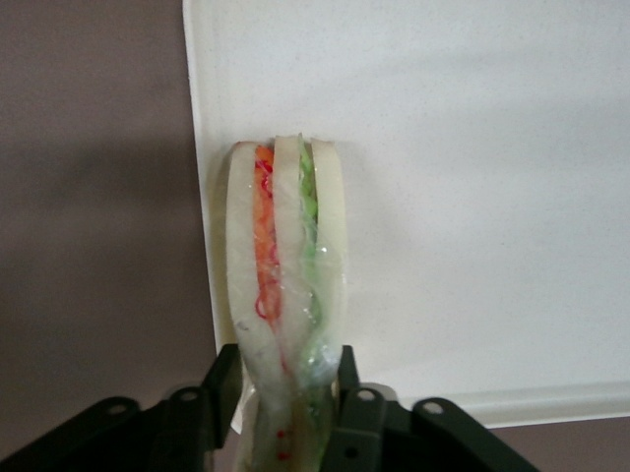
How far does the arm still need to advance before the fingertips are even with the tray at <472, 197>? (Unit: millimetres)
About 56 mm, forward only.
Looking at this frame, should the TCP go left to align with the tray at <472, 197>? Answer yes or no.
no
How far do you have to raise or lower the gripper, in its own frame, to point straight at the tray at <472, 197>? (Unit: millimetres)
The gripper should go 68 mm up.
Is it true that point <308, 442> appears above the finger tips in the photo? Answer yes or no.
No.
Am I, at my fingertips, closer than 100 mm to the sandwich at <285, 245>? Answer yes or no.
yes
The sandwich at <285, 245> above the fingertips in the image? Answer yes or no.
Yes.
